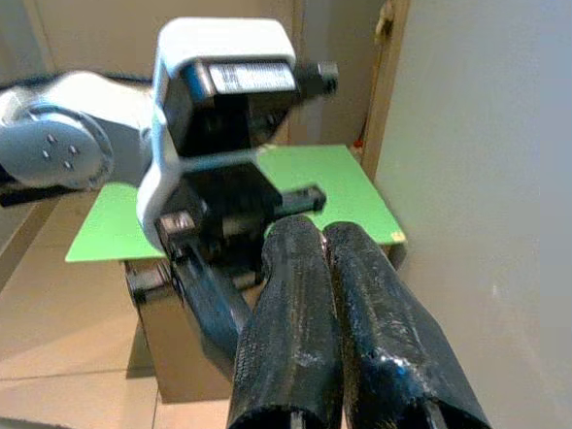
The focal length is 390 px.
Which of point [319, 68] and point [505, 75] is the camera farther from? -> Point [505, 75]
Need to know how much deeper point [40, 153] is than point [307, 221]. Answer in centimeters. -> 12.8 centimetres
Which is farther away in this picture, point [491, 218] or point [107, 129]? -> Point [491, 218]
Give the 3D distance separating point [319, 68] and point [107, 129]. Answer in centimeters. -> 12.6 centimetres
